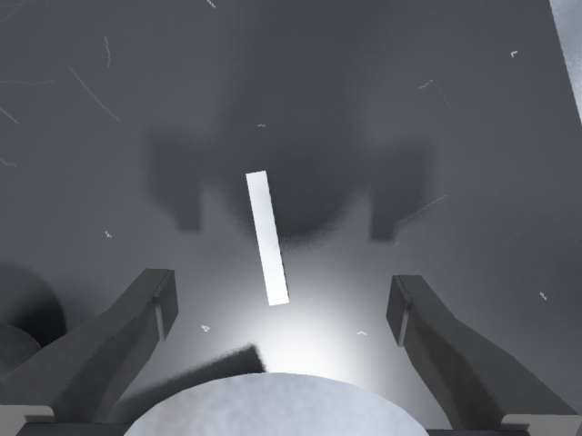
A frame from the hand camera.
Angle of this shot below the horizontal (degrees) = 86
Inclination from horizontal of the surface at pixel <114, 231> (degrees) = 0
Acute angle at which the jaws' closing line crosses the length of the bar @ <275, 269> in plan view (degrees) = 79
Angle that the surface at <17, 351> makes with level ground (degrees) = 90
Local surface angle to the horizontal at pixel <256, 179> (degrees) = 0
